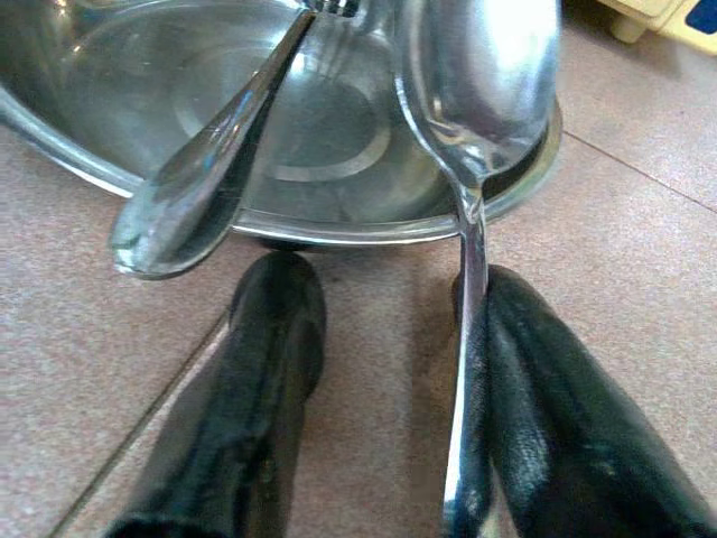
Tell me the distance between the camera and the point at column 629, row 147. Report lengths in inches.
7.8 inches.

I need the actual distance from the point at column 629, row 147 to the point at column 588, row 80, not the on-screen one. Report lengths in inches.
1.9 inches.

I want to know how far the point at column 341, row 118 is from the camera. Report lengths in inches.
6.1 inches.

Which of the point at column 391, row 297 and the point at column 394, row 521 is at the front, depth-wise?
The point at column 394, row 521.

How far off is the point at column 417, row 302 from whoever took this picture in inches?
4.8 inches.

